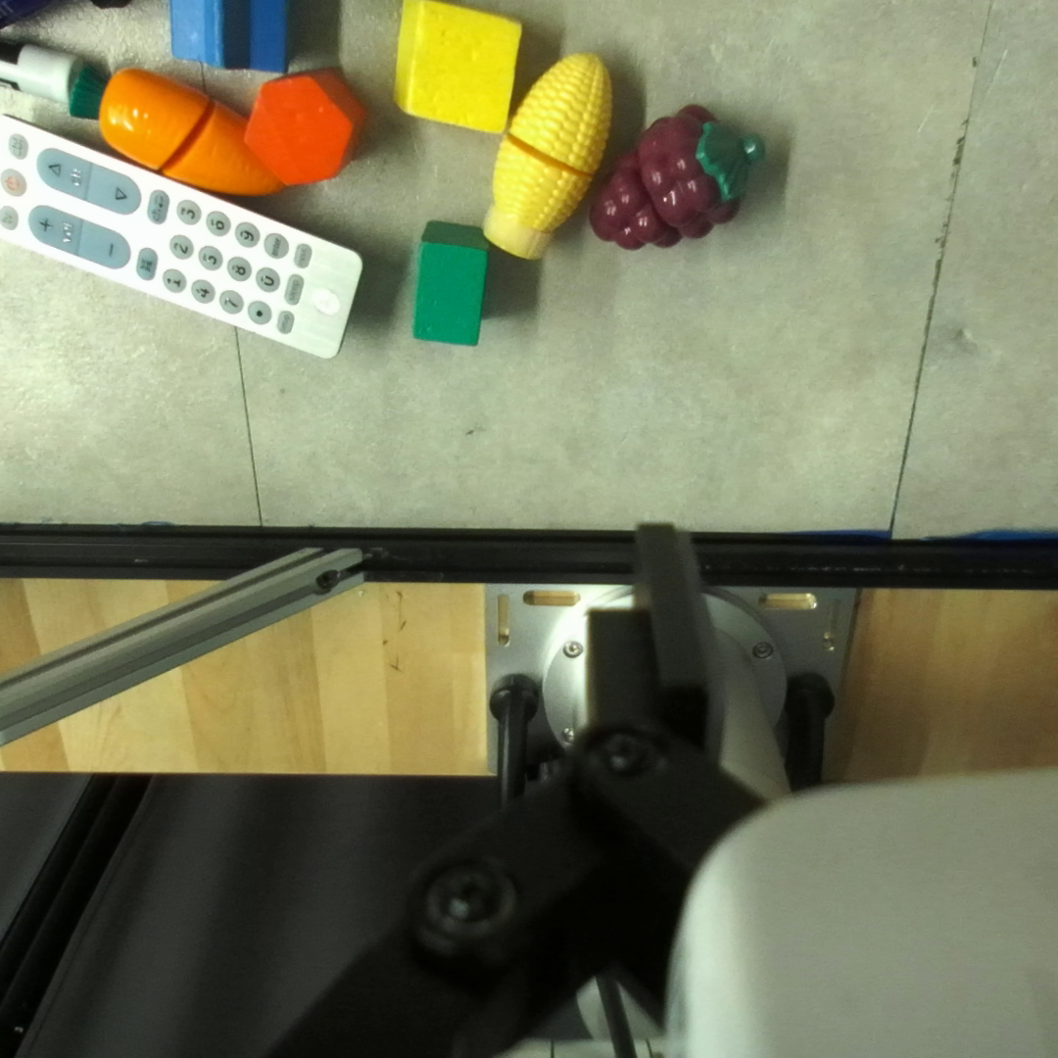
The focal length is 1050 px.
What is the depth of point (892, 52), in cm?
41.0
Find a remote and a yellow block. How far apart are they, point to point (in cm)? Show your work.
Remote: pixel (91, 211), depth ≈ 41.7 cm
Yellow block: pixel (457, 45), depth ≈ 38.2 cm
Difference in the image plane ≈ 15.7 cm
Depth difference = 41.7 - 38.2 = 3.5 cm
Distance = √(difference in the image plane² + depth difference²) = √(15.7² + 3.5²) = 16.1 cm
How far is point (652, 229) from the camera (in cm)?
40.7
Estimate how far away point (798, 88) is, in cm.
41.6
